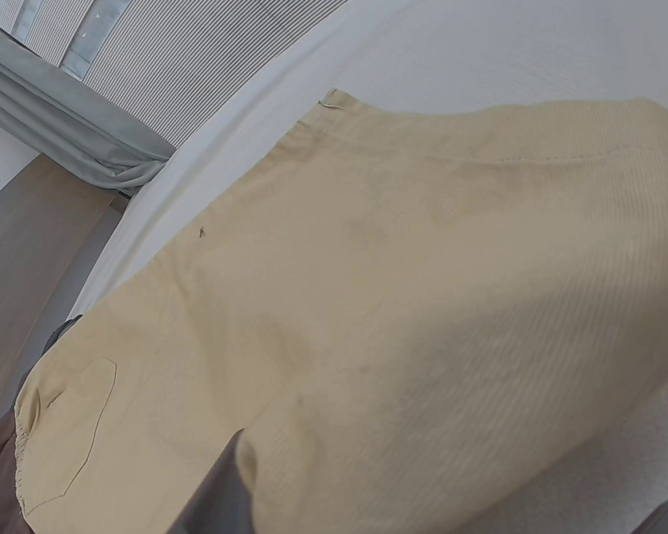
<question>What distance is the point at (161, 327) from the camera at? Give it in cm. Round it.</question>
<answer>16</answer>
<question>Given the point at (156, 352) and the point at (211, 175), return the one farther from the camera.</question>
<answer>point at (211, 175)</answer>
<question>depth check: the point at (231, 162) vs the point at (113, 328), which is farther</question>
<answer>point at (231, 162)</answer>
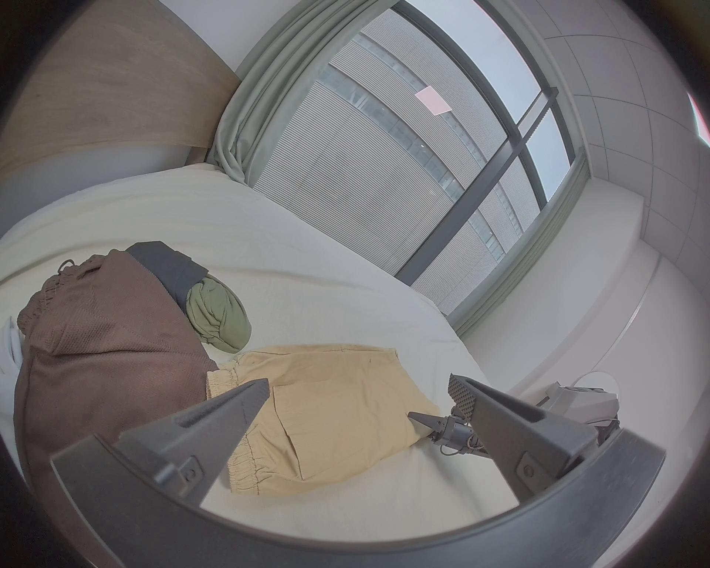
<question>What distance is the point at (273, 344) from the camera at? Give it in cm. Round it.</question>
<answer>32</answer>
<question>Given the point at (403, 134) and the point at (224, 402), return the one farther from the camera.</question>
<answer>point at (403, 134)</answer>
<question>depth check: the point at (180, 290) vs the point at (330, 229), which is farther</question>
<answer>point at (330, 229)</answer>
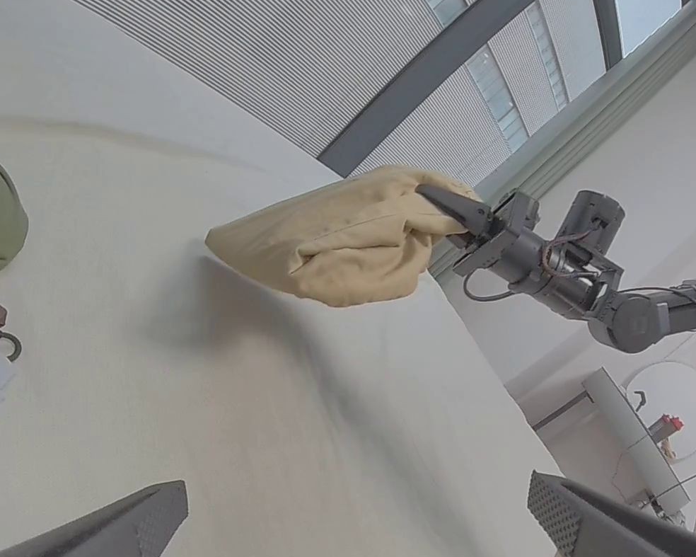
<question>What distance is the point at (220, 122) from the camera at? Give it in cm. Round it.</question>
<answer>84</answer>
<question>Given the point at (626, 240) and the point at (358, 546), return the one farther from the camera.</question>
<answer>point at (626, 240)</answer>
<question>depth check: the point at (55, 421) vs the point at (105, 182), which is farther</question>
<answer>point at (105, 182)</answer>
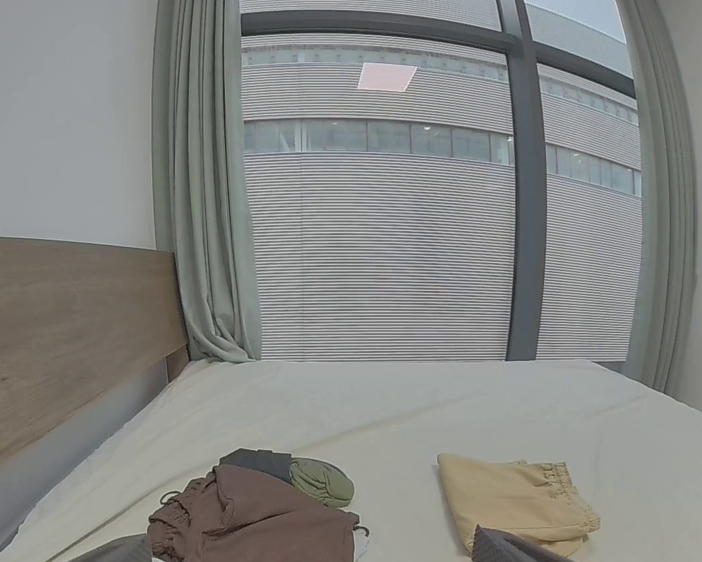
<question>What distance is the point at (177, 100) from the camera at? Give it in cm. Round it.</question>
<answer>126</answer>
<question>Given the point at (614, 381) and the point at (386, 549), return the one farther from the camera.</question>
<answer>point at (614, 381)</answer>
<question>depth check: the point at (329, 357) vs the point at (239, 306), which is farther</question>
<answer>point at (329, 357)</answer>
